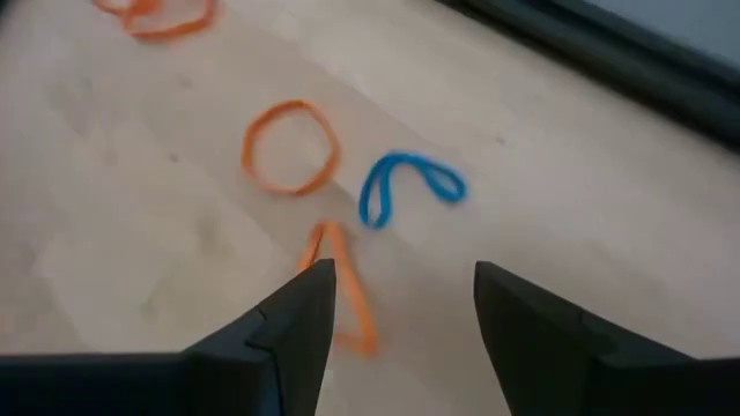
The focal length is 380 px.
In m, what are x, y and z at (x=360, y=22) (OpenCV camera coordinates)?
(-0.006, -0.108, 0.214)

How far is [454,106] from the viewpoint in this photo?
18.9 centimetres

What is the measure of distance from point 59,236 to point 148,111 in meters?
0.11

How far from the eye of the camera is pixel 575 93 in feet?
0.56

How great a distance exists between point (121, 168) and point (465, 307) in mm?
245

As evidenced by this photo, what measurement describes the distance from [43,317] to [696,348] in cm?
37.6

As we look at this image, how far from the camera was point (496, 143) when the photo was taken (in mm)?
180

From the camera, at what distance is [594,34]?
167 mm

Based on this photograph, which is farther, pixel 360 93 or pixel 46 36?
pixel 46 36

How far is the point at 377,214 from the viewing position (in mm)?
194

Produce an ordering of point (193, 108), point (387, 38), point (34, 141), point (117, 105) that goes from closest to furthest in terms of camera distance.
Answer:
point (387, 38), point (193, 108), point (117, 105), point (34, 141)

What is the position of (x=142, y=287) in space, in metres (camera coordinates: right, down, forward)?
(-0.145, 0.049, 0.236)

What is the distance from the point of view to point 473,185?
7.09 inches

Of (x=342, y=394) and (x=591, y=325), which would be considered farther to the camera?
(x=342, y=394)

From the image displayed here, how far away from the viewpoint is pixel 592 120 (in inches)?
6.61

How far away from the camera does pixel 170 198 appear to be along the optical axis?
0.785 feet

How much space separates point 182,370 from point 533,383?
0.07 metres

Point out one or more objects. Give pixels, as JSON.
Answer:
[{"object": "orange ring", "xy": [289, 145]}, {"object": "small blue band", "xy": [404, 158]}]
